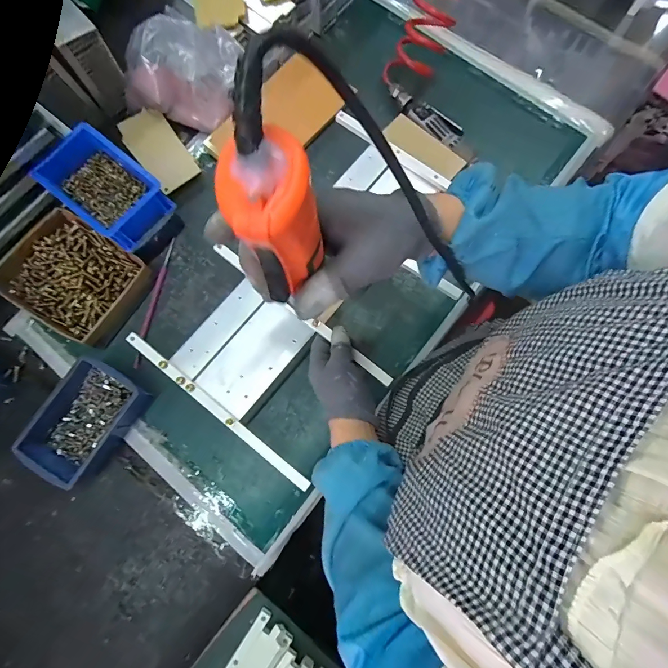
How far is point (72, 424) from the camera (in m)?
0.453
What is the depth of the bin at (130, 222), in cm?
49.8
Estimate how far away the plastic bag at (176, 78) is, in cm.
55.1
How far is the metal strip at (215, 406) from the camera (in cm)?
44.2
